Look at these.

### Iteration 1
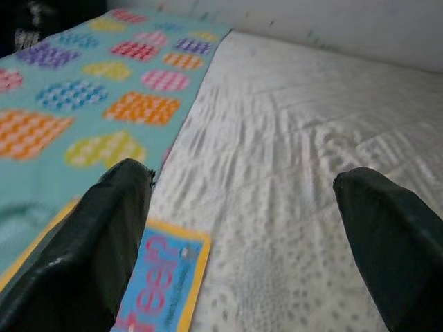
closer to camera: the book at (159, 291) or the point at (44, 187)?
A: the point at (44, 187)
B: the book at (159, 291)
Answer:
B: the book at (159, 291)
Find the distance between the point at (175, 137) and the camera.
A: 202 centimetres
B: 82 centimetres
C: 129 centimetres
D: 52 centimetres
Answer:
D: 52 centimetres

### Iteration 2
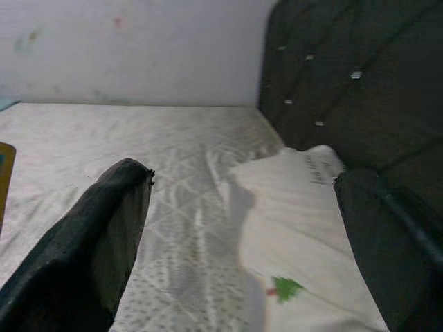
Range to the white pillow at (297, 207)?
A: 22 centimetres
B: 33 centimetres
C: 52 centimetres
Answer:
C: 52 centimetres
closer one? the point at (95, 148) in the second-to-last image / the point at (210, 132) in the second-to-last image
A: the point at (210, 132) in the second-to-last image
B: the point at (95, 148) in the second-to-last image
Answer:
B: the point at (95, 148) in the second-to-last image
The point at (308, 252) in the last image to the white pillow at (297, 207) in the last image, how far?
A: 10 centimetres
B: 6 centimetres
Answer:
A: 10 centimetres
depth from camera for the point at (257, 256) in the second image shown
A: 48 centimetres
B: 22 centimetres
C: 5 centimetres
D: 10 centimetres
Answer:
A: 48 centimetres
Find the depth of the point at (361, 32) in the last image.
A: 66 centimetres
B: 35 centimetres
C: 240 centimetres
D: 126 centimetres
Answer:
A: 66 centimetres
